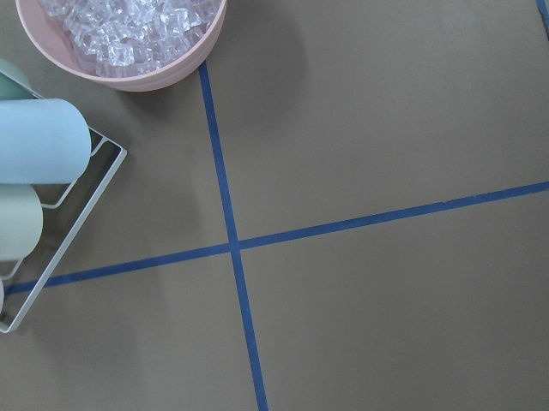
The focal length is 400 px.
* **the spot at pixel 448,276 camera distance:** 43.0cm
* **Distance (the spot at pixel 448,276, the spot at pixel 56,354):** 42.9cm
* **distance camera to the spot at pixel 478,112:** 45.0cm
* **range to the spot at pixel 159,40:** 39.9cm
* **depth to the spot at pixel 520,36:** 46.0cm
